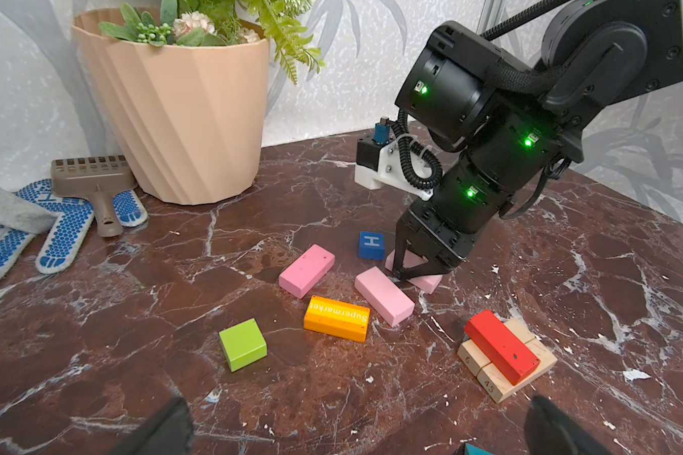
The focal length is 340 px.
> In the camera's view, would moving the gripper a little to the left bring it sideways nearer to the green cube at pixel <243, 342>?
yes
> Would shifting the gripper slightly rightward, as seen by the camera, bring it nearer to the tan block at pixel <473, 357>?
yes
> If this photo were placed immediately to the left of another photo, would the beige flowerpot be closer to the join than to this photo's outer edge?
no
> Sweeping right in the camera image, does the gripper travel toward or away from the beige flowerpot?
away from
> Seen from in front of a backlit sign showing this photo, does the tan block at pixel <473, 357> appear to the left or right of the green cube at pixel <243, 342>?
right
